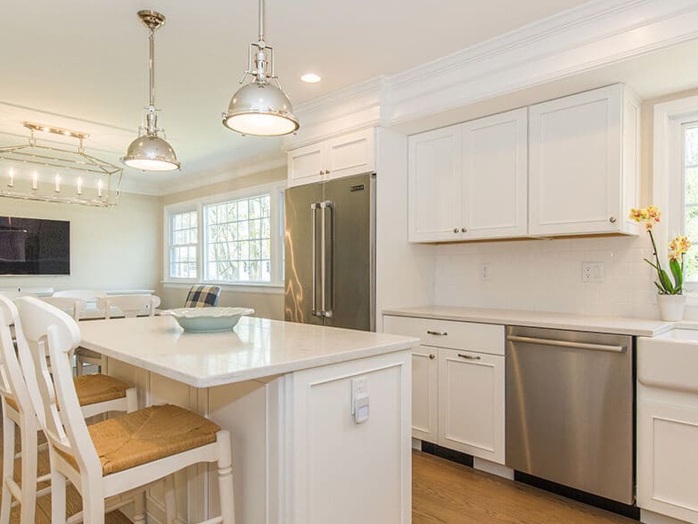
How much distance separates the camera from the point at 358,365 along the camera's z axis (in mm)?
1570

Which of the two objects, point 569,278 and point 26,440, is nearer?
point 26,440

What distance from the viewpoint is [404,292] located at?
3371 millimetres

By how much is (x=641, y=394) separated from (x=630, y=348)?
0.71ft

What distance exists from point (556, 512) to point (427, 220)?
1910 mm

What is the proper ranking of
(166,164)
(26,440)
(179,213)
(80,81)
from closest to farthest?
(26,440)
(166,164)
(80,81)
(179,213)

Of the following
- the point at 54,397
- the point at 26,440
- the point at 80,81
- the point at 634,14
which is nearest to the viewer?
the point at 54,397

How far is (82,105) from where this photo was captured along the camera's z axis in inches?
144

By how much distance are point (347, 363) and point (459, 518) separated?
1.21 m

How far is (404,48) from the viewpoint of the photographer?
276 centimetres

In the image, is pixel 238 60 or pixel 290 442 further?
pixel 238 60

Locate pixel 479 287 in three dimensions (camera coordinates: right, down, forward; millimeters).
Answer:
(942, 189, 3373)

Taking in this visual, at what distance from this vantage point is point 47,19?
7.90 feet

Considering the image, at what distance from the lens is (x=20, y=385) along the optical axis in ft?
5.42

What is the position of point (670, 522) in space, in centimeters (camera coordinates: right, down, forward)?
(145, 118, 208)

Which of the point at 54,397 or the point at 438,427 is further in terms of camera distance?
the point at 438,427

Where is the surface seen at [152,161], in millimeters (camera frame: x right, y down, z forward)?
(-1080, -548, 2574)

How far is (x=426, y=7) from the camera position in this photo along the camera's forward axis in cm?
234

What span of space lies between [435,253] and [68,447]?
283cm

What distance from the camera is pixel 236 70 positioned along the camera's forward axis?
10.0 feet

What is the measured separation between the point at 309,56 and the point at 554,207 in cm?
169

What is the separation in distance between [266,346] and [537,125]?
2106mm

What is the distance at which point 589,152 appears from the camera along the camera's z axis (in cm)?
256
